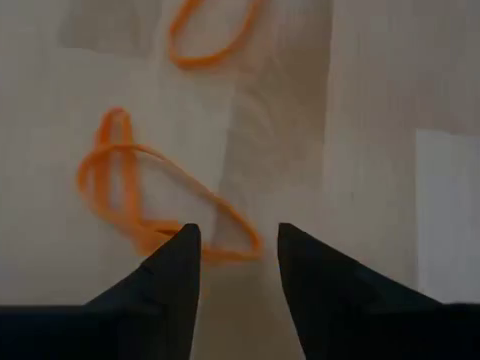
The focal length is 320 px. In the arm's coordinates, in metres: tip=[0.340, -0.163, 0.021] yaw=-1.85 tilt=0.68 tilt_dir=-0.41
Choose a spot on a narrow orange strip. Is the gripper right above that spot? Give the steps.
Narrow orange strip: pixel (151, 233)
Going straight down, the gripper lands at: (232, 247)
Gap right in the image ≈ -0.031 m
Gap up in the image ≈ 0.005 m
Image right, in the arm's axes = (cos(yaw), sin(yaw)) = (cos(-1.85), sin(-1.85)) = (-0.276, -0.961)
Image up, in the arm's axes = (-sin(yaw), cos(yaw)) = (0.961, -0.276)
Move = gap right × image right + gap up × image up = -0.031 × (-0.276, -0.961) + 0.005 × (0.961, -0.276) = (0.013, 0.028) m
Target = tip + move = (0.340, -0.163) + (0.013, 0.028) = (0.353, -0.135) m
Length of the move = √(0.013² + 0.028²) = 0.031 m
Lined up (within 0.02 m)? 0.031 ≥ 0.02, so no
